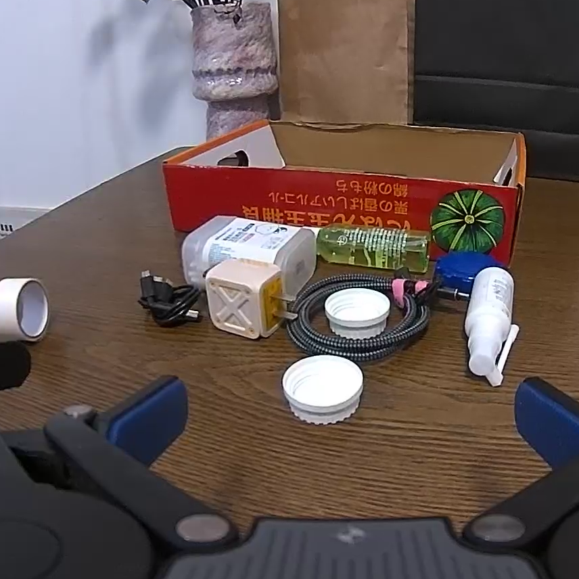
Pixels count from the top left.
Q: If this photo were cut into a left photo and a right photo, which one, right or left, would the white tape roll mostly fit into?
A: left
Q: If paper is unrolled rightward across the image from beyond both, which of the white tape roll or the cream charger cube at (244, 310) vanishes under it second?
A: the cream charger cube
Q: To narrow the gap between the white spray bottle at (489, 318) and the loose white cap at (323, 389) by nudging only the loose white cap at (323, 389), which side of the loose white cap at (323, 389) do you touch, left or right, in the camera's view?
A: left
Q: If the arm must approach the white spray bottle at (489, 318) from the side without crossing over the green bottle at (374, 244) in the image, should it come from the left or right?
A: right
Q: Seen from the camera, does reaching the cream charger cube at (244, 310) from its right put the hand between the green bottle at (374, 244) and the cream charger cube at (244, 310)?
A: yes
